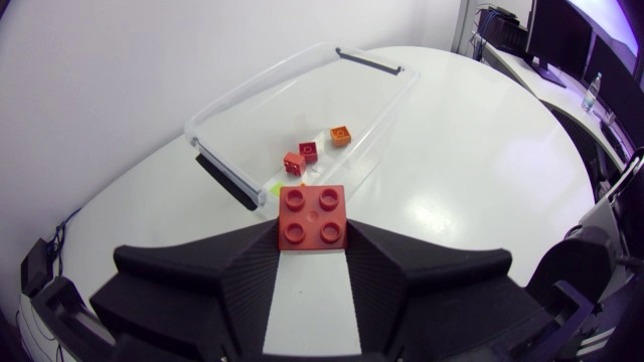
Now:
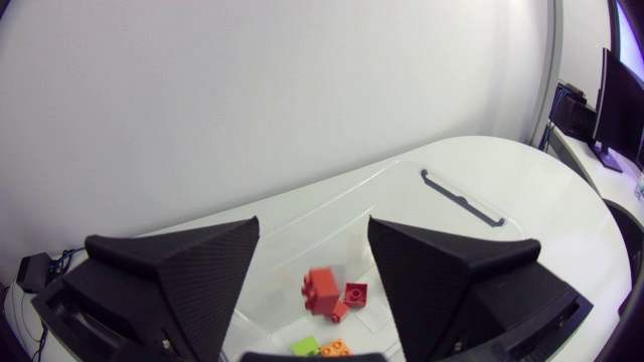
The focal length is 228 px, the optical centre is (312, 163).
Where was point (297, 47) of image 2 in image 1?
out of view
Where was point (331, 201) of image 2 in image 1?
[274, 66]
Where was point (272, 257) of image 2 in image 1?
[240, 106]
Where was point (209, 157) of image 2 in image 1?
[176, 81]
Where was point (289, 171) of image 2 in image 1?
[240, 83]
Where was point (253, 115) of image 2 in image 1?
[207, 40]
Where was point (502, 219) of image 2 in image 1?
[400, 67]
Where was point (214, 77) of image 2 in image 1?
[176, 17]
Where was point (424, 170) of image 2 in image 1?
[337, 48]
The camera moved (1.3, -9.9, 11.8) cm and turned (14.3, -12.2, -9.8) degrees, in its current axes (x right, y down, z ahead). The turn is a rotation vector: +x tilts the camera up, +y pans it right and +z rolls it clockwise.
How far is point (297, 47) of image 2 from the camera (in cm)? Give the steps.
In image 1: out of view, so can't triangulate
Estimated depth ≈ 35.7 cm
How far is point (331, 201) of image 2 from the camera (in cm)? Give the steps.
In image 1: (274, 66)
Lens distortion: too large to triangulate
Estimated depth ≈ 21.7 cm
